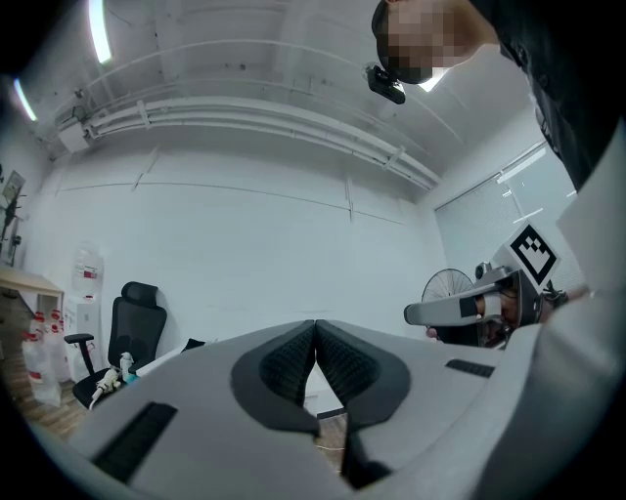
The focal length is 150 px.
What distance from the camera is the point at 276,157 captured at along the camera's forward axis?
156.6 centimetres

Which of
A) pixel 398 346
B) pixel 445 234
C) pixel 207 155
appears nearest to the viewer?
pixel 398 346

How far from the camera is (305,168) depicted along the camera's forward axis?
164.8 centimetres

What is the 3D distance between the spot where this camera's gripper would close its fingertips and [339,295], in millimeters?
1288

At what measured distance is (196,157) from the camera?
1.248m

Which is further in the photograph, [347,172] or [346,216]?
[347,172]

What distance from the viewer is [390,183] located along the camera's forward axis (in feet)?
6.944

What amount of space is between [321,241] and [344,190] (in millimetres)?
793

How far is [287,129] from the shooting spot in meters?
1.245

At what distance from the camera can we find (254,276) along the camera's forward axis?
114.2 cm

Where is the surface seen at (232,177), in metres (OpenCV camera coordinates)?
(-0.831, -0.751, 1.321)

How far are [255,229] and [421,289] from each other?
6.947 ft

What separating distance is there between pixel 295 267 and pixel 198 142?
1.961m

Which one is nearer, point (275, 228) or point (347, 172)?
point (275, 228)

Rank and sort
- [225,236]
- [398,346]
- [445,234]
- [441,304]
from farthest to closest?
1. [445,234]
2. [225,236]
3. [441,304]
4. [398,346]

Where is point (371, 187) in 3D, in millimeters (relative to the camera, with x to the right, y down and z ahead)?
(816, -873, 1906)

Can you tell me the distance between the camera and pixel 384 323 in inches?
54.27

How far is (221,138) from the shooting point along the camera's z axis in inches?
55.89

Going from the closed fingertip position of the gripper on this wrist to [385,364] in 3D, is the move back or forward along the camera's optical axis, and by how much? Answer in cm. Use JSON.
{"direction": "back", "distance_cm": 5.5}

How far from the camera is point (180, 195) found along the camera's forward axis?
3.598 feet

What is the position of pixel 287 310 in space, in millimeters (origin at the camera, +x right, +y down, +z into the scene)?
(-212, 493, 1145)

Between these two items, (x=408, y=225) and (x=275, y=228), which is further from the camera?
(x=408, y=225)

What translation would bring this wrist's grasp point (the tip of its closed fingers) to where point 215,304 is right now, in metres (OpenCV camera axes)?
(-0.764, 0.370, 0.878)

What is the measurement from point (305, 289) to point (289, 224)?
24.41 inches

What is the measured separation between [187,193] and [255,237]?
2.786 ft

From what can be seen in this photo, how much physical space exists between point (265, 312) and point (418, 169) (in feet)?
7.867

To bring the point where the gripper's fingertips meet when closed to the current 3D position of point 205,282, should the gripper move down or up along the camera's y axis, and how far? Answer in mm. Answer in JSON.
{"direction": "down", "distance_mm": 208}
